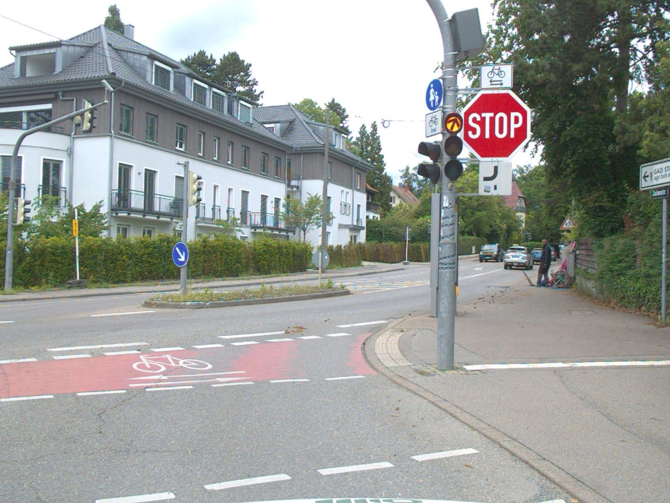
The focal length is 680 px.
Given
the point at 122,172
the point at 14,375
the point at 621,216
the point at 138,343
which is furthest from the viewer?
the point at 122,172

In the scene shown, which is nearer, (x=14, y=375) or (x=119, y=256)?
(x=14, y=375)

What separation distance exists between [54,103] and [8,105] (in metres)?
3.34

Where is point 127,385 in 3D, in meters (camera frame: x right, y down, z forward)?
(-2.28, 1.40, 7.44)

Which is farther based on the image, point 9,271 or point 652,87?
point 9,271

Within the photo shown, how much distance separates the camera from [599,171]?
63.6 feet

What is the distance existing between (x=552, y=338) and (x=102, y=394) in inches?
308

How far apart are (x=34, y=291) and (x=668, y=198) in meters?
21.3

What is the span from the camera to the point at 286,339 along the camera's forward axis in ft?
37.8

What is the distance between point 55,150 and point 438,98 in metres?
30.7

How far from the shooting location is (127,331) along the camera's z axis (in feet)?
39.9

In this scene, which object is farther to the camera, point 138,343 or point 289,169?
point 289,169

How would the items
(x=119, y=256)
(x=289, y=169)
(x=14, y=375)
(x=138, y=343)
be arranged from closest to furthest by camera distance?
(x=14, y=375), (x=138, y=343), (x=119, y=256), (x=289, y=169)

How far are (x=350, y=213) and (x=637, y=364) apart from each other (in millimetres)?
56823

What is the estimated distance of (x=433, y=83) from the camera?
9353mm

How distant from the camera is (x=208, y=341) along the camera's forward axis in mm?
11098

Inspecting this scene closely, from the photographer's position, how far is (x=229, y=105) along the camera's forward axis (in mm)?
48401

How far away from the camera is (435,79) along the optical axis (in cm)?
886

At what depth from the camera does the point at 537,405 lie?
681 centimetres

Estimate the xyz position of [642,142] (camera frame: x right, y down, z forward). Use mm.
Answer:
(7132, -2409, 15721)

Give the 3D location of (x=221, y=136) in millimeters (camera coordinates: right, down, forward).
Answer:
(-7559, -7272, 45010)

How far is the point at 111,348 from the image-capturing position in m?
10.1

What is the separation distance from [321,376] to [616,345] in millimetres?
5351
